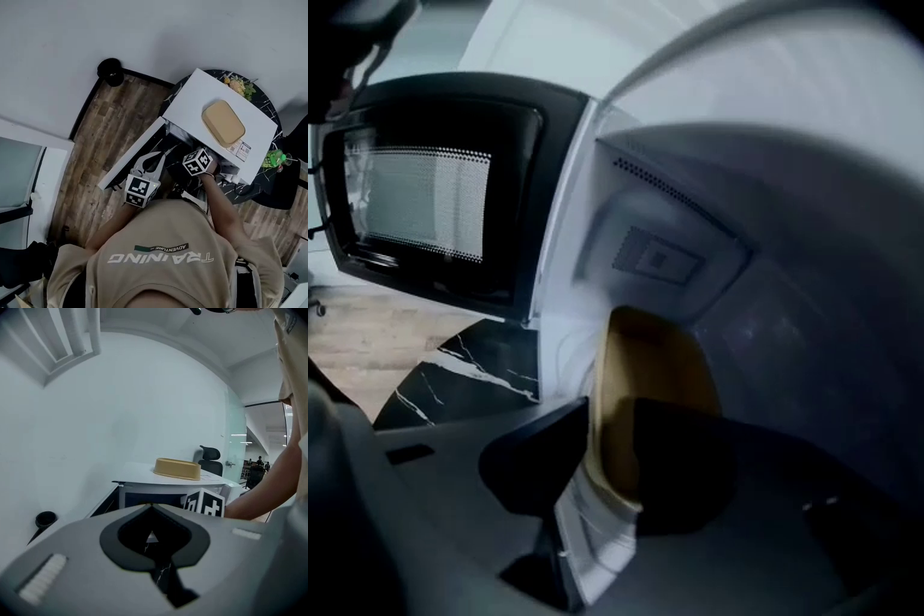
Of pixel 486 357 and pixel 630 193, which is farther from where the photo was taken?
pixel 486 357

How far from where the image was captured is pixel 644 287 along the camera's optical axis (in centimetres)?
22.0

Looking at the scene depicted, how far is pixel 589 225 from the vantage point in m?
0.136

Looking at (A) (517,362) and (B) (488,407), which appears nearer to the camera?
(B) (488,407)

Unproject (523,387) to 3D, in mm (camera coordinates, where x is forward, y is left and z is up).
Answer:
(182, 104, -89)

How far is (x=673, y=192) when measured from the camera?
0.138 meters

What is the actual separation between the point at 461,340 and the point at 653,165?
26.8 cm

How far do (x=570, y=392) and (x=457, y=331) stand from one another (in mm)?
166

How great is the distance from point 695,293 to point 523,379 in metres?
0.255

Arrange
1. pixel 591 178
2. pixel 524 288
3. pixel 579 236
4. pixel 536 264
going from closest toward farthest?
pixel 591 178 < pixel 579 236 < pixel 536 264 < pixel 524 288

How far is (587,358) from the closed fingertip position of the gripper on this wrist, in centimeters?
7.9

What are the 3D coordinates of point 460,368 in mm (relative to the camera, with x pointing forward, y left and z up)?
(158, 173, -68)

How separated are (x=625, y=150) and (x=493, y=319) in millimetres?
232

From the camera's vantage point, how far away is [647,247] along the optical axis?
17.8 centimetres

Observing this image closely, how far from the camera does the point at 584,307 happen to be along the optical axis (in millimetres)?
201

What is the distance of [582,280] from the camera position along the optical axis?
0.175 m

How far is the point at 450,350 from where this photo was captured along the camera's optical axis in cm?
16.4

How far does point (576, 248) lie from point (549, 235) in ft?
0.080

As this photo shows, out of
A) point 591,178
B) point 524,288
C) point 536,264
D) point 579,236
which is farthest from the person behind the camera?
point 524,288

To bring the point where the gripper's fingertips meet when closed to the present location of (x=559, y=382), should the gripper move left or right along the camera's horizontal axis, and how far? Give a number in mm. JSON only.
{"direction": "left", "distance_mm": 41}

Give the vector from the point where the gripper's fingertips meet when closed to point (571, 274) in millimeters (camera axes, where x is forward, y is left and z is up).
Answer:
(61, 32, 84)

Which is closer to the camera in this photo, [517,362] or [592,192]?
[592,192]

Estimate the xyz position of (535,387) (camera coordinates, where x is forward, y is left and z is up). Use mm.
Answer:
(188, 91, -91)

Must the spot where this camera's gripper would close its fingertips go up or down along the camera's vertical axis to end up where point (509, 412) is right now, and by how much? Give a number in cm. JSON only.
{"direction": "down", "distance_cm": 5.6}

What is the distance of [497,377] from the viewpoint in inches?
6.86

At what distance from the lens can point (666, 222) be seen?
16.1cm

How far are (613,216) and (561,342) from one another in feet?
0.429
